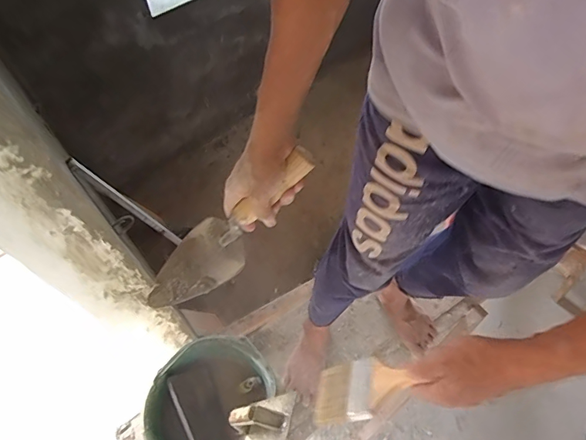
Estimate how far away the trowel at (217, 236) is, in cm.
56.8
